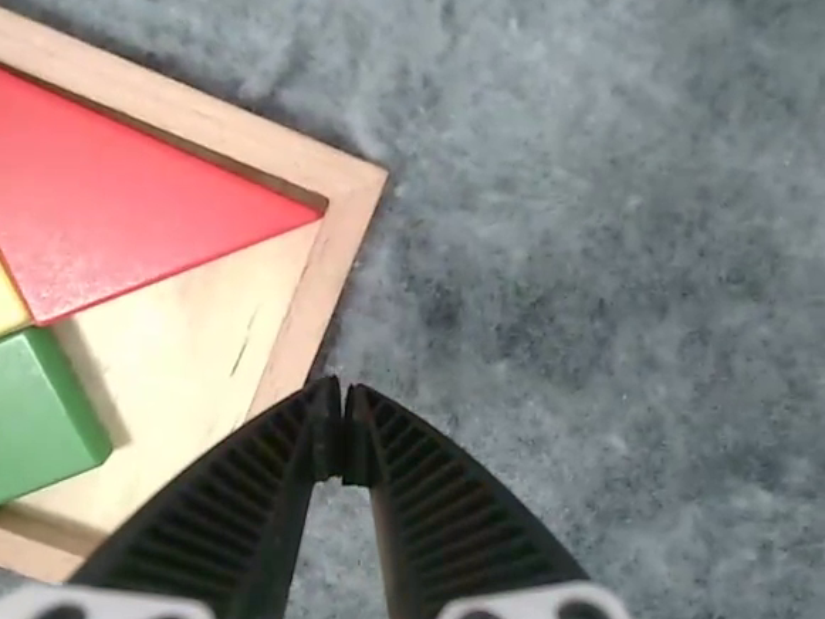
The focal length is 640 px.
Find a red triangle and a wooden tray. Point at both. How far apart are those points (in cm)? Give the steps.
Red triangle: pixel (95, 209), depth ≈ 14.2 cm
Wooden tray: pixel (186, 355), depth ≈ 15.6 cm
Gap across the image ≈ 3.7 cm
Depth gap = 15.6 − 14.2 = 1.4 cm
Distance = √(gap across the image² + depth gap²) = √(3.7² + 1.4²) = 4.0 cm
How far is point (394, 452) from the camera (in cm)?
11.0
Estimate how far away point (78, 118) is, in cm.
13.9
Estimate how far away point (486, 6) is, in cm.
14.8
